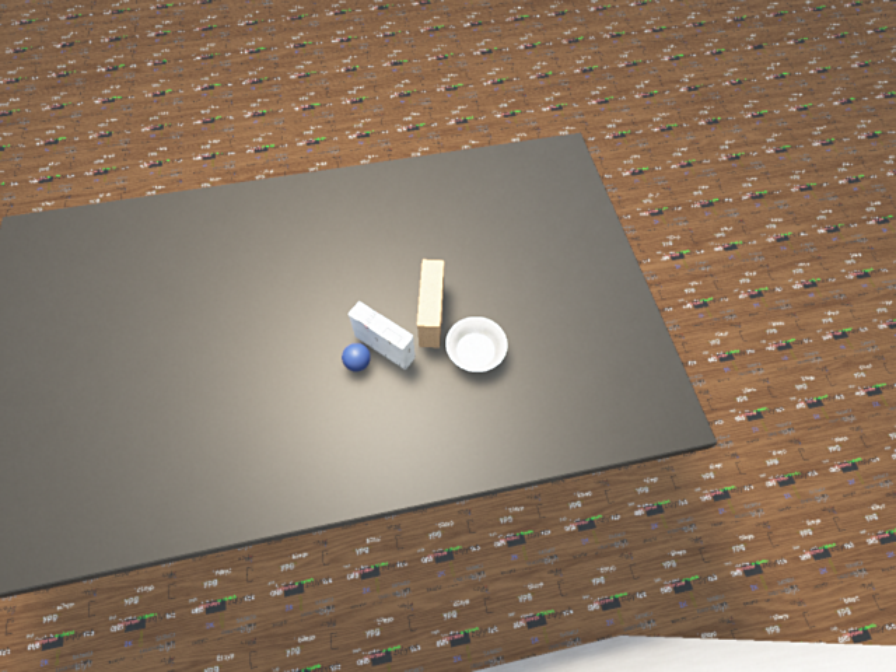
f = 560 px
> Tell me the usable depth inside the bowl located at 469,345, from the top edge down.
2.3 centimeters.
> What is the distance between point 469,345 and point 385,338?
14.2 centimeters.
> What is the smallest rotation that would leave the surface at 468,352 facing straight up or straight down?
0 deg.
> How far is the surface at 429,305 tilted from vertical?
90 deg.
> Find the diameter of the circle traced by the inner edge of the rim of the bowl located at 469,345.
8.6 centimeters.
